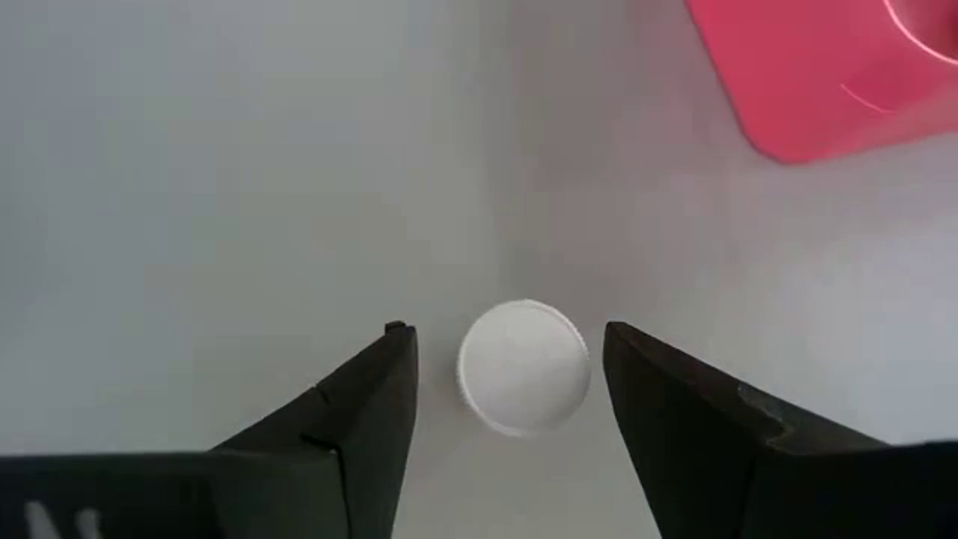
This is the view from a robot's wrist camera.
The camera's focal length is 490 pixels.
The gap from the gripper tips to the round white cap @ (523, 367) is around 12 mm.
